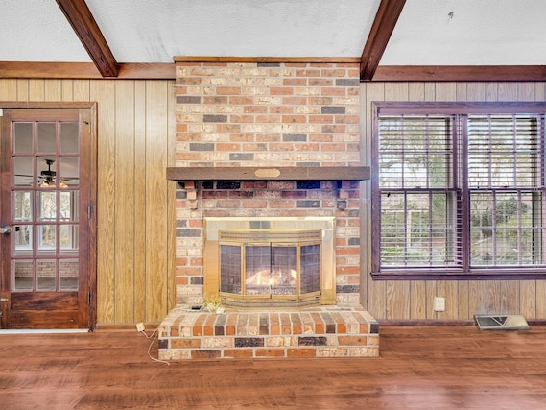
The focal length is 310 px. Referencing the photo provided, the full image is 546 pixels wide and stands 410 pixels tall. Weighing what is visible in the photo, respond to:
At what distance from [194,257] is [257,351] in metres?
0.92

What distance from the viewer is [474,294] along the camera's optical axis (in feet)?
9.63

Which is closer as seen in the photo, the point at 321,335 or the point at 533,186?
the point at 321,335

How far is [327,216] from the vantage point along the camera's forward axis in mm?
2704

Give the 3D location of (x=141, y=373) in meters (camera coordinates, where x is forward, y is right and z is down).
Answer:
(2.10, -0.88, 1.12)

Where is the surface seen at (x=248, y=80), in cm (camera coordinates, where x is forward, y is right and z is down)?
(269, -21, -107)

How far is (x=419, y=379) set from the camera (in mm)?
2014

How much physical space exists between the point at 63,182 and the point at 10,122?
72 centimetres

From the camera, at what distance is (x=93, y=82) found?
2.83 metres

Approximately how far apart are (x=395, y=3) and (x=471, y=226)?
2.06m

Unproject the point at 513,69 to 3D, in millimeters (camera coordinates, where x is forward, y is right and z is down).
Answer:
(2865, 2191, -1232)

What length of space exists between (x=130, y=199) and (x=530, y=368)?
11.0ft

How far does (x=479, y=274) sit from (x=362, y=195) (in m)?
1.31

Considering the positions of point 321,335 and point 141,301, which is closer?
point 321,335

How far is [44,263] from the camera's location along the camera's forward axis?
9.22 ft

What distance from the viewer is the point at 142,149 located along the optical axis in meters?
2.85

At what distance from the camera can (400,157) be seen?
116 inches

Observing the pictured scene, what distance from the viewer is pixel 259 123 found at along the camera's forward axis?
2685 millimetres

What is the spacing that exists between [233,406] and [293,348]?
2.12 feet

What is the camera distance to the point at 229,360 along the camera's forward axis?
226 cm

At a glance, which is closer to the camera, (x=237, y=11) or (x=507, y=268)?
(x=237, y=11)
